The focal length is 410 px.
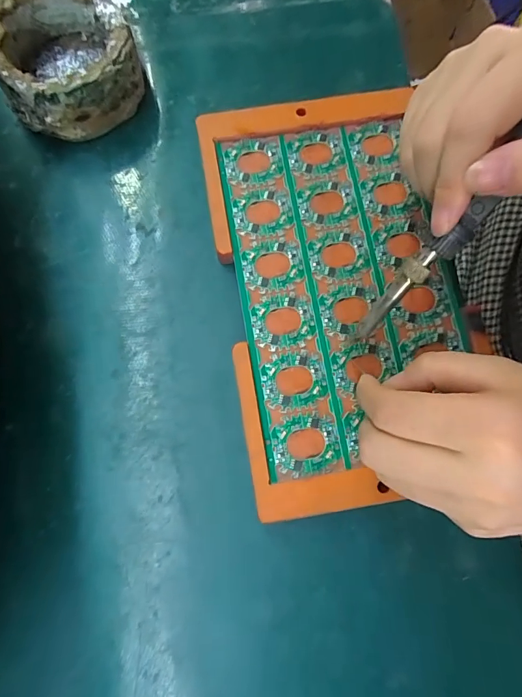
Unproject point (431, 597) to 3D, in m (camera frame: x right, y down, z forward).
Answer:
(0.087, 0.127, 0.212)

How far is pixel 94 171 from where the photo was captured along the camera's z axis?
262mm

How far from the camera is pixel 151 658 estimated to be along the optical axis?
20.6 centimetres

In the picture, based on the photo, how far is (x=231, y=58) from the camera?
28.1cm

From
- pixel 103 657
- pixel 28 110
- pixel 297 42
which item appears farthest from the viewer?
pixel 297 42

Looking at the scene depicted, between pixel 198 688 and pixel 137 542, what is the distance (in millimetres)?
75

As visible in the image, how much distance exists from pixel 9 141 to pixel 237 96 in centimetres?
15.1

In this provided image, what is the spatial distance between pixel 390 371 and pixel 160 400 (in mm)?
130

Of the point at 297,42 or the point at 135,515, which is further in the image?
the point at 297,42

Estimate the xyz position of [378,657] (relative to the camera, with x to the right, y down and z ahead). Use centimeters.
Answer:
(5.9, 15.5, 20.7)

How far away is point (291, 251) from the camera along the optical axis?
0.793 feet

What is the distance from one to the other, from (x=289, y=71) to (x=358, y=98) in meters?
0.057

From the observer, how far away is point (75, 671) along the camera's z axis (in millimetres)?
205

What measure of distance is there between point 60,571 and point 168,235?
0.640 ft

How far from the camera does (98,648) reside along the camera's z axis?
20.6cm

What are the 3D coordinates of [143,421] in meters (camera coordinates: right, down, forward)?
(-0.066, 0.041, 0.231)

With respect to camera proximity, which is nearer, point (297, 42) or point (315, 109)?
point (315, 109)

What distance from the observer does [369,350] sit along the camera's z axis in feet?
0.755

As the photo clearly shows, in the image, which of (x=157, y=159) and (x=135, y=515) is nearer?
(x=135, y=515)

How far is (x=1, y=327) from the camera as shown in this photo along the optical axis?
0.239m

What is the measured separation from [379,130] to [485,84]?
0.348 ft

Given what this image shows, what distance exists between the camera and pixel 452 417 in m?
0.154

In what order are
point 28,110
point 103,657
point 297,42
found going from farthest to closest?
point 297,42 > point 28,110 > point 103,657
